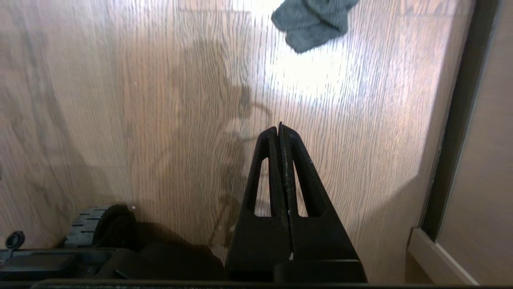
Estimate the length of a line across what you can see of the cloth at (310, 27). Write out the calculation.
Actual size ≈ 12.2 cm
Edges: (275, 27), (348, 27)
Size in pixels = 348 − 275 = 73 px
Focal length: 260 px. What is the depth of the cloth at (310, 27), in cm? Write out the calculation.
Depth = focal length × actual size ÷ size in pixels = 260 × 12.2 ÷ 73 = 43.5 cm
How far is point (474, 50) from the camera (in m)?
0.424
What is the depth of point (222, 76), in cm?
47.8
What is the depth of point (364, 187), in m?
0.528
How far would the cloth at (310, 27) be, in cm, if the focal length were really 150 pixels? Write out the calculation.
Depth = focal length × actual size ÷ size in pixels = 150 × 12.2 ÷ 73 = 25.1 cm
